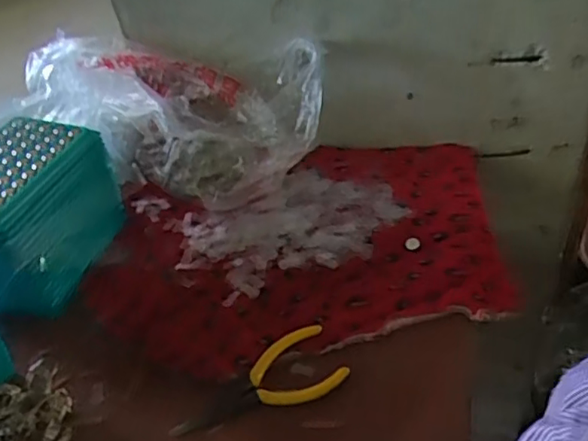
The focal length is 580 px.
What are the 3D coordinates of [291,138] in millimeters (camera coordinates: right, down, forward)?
(-2, -76, 539)

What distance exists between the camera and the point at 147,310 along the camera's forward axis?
1.511ft

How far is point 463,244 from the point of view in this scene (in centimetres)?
47.5

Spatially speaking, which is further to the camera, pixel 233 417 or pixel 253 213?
pixel 253 213

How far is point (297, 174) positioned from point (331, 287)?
15.2 centimetres

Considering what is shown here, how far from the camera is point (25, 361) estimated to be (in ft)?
1.490

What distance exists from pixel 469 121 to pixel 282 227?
21.3 cm

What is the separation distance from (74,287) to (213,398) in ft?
0.540

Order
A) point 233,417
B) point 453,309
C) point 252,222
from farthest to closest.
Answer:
point 252,222, point 453,309, point 233,417

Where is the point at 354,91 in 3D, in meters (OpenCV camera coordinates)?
(0.059, -0.124, 0.559)

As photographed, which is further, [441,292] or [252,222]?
[252,222]

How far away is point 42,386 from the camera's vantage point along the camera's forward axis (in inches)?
16.16

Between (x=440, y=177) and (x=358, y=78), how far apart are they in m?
0.121

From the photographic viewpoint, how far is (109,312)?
0.468m

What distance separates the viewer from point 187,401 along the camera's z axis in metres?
0.399

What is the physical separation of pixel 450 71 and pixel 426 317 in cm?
24.2

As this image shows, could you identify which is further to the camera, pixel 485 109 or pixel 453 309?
pixel 485 109

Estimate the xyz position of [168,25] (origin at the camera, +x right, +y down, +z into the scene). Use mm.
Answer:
(-124, -192, 572)

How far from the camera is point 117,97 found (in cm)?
58.7

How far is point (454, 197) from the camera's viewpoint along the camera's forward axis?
51.9 centimetres

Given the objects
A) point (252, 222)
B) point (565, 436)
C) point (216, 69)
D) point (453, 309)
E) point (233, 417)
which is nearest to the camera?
point (565, 436)

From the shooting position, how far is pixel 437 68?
536mm

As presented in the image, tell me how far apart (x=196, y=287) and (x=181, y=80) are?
9.05 inches
